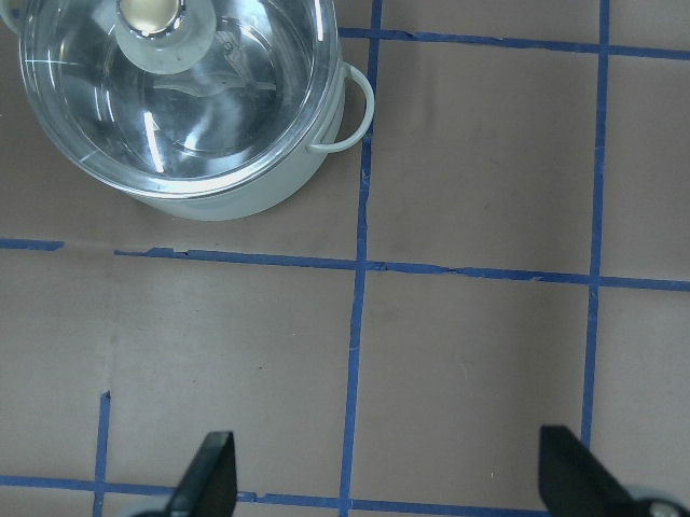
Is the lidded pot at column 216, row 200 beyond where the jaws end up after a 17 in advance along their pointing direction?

No

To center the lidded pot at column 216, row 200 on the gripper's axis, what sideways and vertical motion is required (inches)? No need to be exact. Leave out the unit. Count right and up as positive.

[-5, 3]

